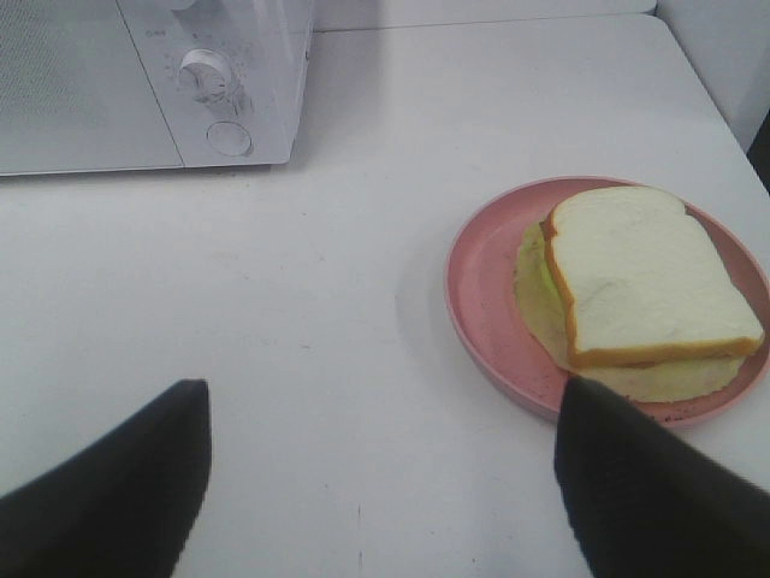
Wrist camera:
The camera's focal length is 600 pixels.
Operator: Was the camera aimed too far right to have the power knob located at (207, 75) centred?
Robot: yes
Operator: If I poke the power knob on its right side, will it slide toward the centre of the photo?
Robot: no
